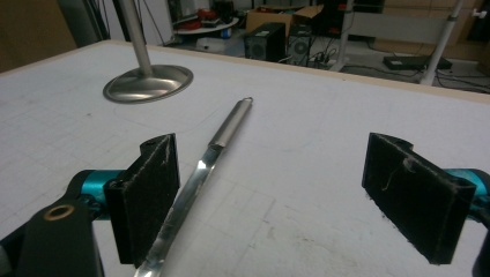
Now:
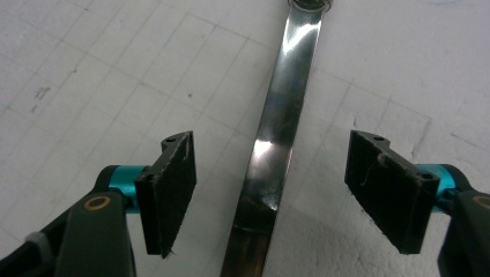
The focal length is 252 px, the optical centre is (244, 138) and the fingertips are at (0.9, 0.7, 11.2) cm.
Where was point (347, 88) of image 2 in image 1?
[234, 186]
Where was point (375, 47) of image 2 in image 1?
[251, 168]
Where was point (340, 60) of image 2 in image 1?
[232, 173]
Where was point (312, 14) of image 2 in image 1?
[216, 151]
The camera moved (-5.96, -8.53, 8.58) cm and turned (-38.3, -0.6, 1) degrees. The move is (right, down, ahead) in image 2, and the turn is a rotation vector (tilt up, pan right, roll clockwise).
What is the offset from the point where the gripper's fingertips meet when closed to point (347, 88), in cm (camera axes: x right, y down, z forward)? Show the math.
In image 1: (234, 186)
Lens distortion: small
Without the rotation = (234, 186) rotated by (38.3, 0.6, -1) degrees = (235, 7)
Shift in x = 235 - 347 = -112 px
Pixels from centre = 235 - 244 = -9 px
Depth = (focal length × move right - pixels from centre × move ahead) / shift = (252 × (-5.96) - (-9) × 8.58) / (-112) = (-1501.92 - (-77.22)) / (-112) = -1424.7 / (-112) = 12.7 cm
Right of the camera = (x - centre x) × depth / focal length = (347 - 244) × 12.7 / 252 = 5.2 cm
Down from the camera = (y - centre y) × depth / focal length = (88 - 138) × 12.7 / 252 = -2.5 cm
From the fingertips = (right, down, depth) - fingertips = (5.2, -2.5, 12.7) - (0.9, 0.7, 11.2) = (4.3, -3.2, 1.5) cm
Between the fingers? no
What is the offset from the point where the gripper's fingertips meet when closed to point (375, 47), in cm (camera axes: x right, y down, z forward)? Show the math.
In image 1: (251, 168)
Lens distortion: small
Without the rotation = (251, 168) rotated by (38.3, 0.6, -1) degrees = (254, -17)
Shift in x = 254 - 375 = -121 px
Pixels from centre = 254 - 244 = 10 px
Depth = (focal length × move right - pixels from centre × move ahead) / shift = (252 × (-5.96) - 10 × 8.58) / (-121) = (-1501.92 - 85.8) / (-121) = -1587.72 / (-121) = 13.1 cm
Right of the camera = (x - centre x) × depth / focal length = (375 - 244) × 13.1 / 252 = 6.8 cm
Down from the camera = (y - centre y) × depth / focal length = (47 - 138) × 13.1 / 252 = -4.7 cm
From the fingertips = (right, down, depth) - fingertips = (6.8, -4.7, 13.1) - (0.9, 0.7, 11.2) = (5.9, -5.4, 1.9) cm
Between the fingers? no
